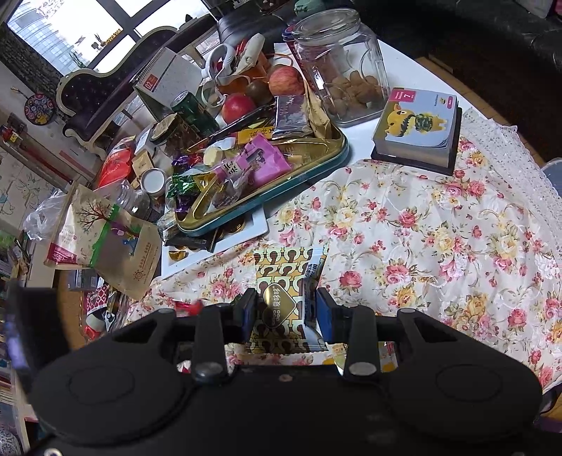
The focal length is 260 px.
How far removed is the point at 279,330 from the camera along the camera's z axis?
0.128 meters

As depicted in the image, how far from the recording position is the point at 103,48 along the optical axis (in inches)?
64.14

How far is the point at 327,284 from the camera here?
312 millimetres

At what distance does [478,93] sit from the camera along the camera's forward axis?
2.027ft

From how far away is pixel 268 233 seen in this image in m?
0.380

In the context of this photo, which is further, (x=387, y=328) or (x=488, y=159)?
(x=488, y=159)

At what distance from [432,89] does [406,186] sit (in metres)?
0.236

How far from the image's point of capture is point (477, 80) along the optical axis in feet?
1.906

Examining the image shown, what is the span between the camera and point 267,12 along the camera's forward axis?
83.1cm

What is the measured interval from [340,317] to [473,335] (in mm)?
229

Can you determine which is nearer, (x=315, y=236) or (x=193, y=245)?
(x=315, y=236)

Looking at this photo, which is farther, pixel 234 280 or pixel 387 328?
pixel 234 280

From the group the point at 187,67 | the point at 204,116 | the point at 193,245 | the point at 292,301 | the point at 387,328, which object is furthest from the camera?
the point at 187,67

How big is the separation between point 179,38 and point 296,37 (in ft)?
6.469

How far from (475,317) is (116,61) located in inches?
121.02

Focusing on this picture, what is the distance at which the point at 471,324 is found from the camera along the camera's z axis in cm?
22.0

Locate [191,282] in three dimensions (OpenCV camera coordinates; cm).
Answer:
(-15.8, 8.5, 40.6)

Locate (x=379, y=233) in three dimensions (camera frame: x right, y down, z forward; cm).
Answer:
(11.4, 0.3, 31.2)

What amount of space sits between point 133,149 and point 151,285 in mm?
445

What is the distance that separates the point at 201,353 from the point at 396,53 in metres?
0.657

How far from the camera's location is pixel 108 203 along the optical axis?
0.426 m

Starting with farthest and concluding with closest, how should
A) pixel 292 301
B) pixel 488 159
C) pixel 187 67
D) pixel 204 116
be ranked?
pixel 187 67 → pixel 204 116 → pixel 488 159 → pixel 292 301

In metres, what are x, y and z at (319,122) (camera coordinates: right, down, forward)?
(0.046, -0.160, 0.365)
